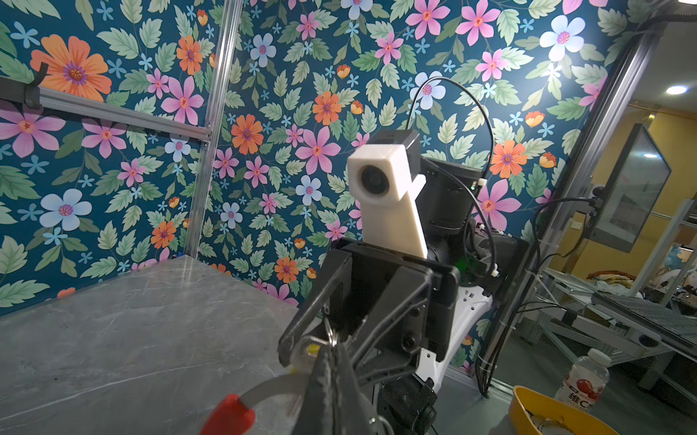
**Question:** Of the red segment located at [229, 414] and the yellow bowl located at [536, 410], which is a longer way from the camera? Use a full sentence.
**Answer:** In terms of distance to the camera, between the red segment located at [229, 414] and the yellow bowl located at [536, 410] the larger belongs to the yellow bowl.

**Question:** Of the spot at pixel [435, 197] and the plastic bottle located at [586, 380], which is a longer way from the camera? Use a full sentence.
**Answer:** In terms of distance to the camera, between the spot at pixel [435, 197] and the plastic bottle located at [586, 380] the larger belongs to the plastic bottle located at [586, 380].

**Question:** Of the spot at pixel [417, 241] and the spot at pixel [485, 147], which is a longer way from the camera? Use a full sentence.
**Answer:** In terms of distance to the camera, between the spot at pixel [417, 241] and the spot at pixel [485, 147] the larger belongs to the spot at pixel [485, 147].

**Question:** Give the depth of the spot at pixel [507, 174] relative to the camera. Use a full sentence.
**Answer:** From the lens, the spot at pixel [507, 174] is about 62.3 cm away.

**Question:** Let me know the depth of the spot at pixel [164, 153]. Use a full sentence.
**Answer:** Seen from the camera, the spot at pixel [164, 153] lies at a depth of 69.8 cm.

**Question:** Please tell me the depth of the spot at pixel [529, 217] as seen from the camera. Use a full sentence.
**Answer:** The depth at the spot at pixel [529, 217] is 62.5 cm.

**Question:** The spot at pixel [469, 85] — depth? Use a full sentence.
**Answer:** The range from the camera to the spot at pixel [469, 85] is 61.3 cm.

